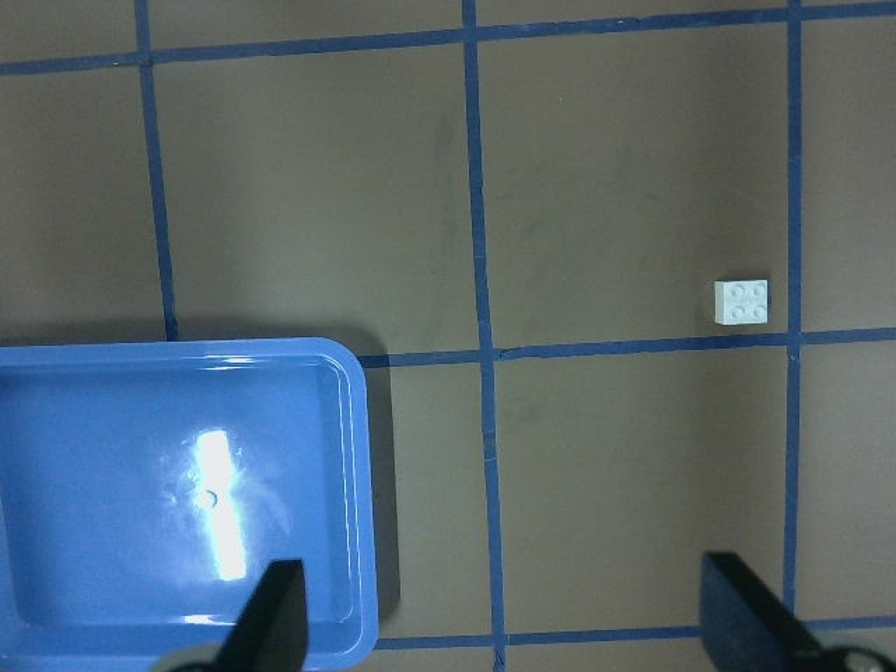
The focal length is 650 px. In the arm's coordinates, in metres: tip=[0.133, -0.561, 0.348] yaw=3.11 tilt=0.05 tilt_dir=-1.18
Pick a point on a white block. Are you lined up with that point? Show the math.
White block: at (742, 300)
Spot straight below the gripper: (477, 381)
Offset right in the image ≈ 0.195 m
Offset up in the image ≈ 0.059 m
Image right, in the arm's axes = (cos(yaw), sin(yaw)) = (cos(3.11), sin(3.11)) = (-1.000, 0.032)
Image up, in the arm's axes = (-sin(yaw), cos(yaw)) = (-0.032, -1.000)
Move = offset right · image right + offset up · image up = 0.195 · (-1.000, 0.032) + 0.059 · (-0.032, -1.000) = (-0.197, -0.053) m
Goal = tip + move = (0.133, -0.561) + (-0.197, -0.053) = (-0.064, -0.614) m
Length of the move = √((-0.197)² + (-0.053)²) = 0.204 m
Lined up (within 0.02 m)? 0.204 ≥ 0.02, so no
